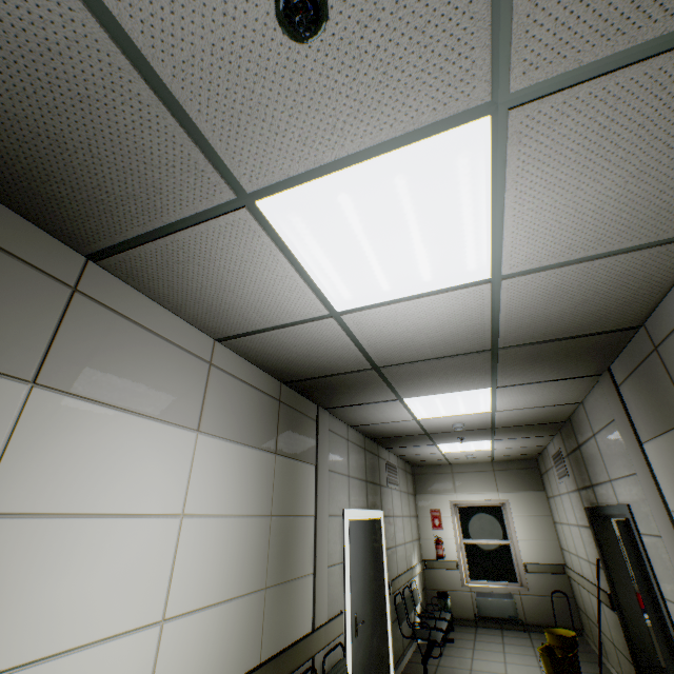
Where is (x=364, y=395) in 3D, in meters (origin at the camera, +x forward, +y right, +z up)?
(3.77, 0.31, -0.65)

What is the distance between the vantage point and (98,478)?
163 centimetres

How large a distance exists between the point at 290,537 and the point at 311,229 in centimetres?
277

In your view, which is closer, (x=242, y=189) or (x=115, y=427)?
(x=242, y=189)

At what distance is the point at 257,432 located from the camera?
9.49 ft

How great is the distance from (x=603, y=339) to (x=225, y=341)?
2.93 metres

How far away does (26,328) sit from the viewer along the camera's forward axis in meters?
1.47

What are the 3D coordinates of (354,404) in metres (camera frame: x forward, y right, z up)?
(4.12, 0.21, -0.83)

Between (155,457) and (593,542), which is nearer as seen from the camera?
(155,457)

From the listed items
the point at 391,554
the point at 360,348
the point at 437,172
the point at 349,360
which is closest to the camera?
the point at 437,172

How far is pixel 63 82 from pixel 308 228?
3.07ft

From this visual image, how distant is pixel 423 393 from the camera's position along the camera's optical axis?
3721mm

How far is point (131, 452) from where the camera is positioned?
5.93 ft

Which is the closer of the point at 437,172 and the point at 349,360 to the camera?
the point at 437,172

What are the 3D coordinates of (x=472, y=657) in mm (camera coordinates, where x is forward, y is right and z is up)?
(5656, 2271, -5382)

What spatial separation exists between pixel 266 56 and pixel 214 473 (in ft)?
7.61

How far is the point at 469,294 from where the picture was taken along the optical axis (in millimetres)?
2070

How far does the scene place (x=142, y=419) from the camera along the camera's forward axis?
6.25 ft

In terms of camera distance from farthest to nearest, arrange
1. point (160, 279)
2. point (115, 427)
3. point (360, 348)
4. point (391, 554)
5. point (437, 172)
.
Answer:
point (391, 554) → point (360, 348) → point (160, 279) → point (115, 427) → point (437, 172)

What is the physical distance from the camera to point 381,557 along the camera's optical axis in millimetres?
5297

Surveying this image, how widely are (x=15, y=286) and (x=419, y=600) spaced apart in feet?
26.9

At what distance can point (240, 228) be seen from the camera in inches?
62.3

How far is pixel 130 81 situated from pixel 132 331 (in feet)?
4.25
